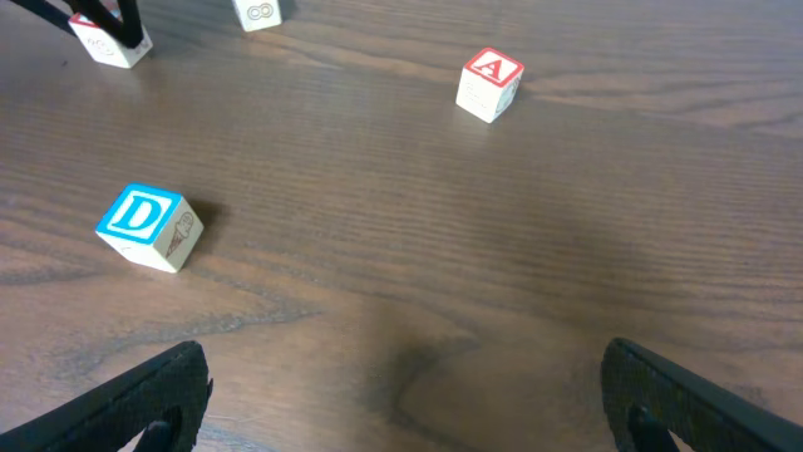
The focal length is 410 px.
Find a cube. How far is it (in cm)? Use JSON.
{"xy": [148, 226], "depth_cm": 18.9}
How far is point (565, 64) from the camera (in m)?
0.313
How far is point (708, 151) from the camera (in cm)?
27.2
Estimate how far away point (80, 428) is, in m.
0.064
